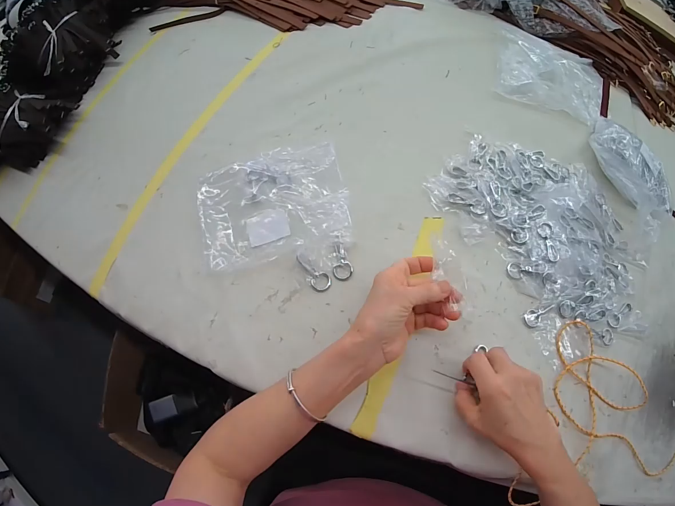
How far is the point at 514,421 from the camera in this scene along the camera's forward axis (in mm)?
250

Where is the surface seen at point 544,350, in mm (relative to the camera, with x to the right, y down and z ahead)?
(233, 111, 338)

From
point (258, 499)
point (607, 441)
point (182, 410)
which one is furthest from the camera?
point (182, 410)

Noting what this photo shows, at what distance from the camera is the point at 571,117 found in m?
0.448

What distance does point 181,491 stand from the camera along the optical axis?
8.65 inches

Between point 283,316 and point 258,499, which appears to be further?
point 258,499

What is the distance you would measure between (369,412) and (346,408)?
0.024 metres

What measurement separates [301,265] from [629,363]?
43.7cm

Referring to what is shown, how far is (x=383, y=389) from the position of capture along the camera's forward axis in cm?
33.5

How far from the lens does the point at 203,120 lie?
0.482 m

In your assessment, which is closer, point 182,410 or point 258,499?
point 258,499

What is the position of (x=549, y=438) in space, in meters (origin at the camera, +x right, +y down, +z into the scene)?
(0.187, 0.168, 0.241)

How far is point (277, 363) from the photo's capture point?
35.4cm

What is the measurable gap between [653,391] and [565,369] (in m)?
0.179

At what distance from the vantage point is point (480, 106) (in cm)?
46.6

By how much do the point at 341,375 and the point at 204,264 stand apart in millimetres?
210

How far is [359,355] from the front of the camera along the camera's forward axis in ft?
0.938

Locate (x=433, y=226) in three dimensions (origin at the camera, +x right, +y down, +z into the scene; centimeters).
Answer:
(11.1, -3.2, 39.9)

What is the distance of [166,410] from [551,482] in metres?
0.704

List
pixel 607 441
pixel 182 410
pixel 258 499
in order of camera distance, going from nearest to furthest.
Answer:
pixel 607 441 → pixel 258 499 → pixel 182 410

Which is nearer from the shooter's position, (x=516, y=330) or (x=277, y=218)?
(x=516, y=330)

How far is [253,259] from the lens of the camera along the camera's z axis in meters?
0.389

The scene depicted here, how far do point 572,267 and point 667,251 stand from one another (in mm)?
242
